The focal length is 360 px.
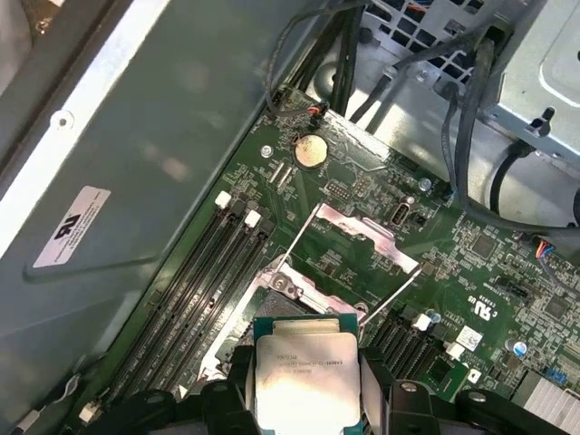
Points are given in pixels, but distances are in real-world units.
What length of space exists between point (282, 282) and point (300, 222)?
0.038 meters

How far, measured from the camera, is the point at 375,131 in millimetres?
240

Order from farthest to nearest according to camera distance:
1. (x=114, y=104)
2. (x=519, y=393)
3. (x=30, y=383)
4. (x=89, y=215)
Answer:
(x=519, y=393)
(x=30, y=383)
(x=89, y=215)
(x=114, y=104)

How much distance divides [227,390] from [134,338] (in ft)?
0.455

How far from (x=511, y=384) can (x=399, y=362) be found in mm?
72

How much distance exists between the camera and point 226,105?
17.4 centimetres

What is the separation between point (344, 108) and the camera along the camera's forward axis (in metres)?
0.237

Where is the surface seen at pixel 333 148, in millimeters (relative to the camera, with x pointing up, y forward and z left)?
(46, 226, -28)

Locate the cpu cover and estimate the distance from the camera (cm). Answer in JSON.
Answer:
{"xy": [352, 222], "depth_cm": 22.4}

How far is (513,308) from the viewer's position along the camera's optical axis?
8.70 inches

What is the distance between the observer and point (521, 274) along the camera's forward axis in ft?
0.728

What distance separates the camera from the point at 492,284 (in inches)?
8.74

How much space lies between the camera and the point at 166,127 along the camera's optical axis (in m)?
0.133

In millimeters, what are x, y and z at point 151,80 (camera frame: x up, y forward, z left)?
(42, 105, 40)

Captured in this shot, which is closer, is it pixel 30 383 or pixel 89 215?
pixel 89 215

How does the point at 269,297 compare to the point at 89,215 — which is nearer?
the point at 89,215

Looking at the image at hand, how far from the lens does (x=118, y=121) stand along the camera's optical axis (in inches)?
4.07

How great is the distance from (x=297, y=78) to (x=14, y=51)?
0.187 metres
